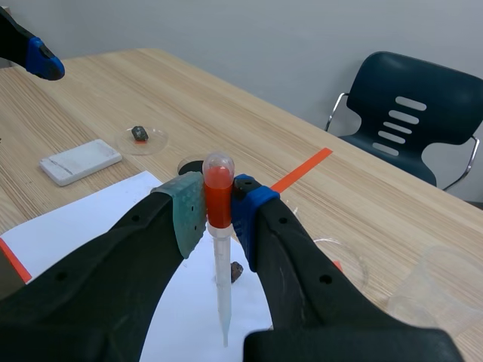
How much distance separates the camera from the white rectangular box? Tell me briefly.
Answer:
Estimated at 44.1 centimetres.
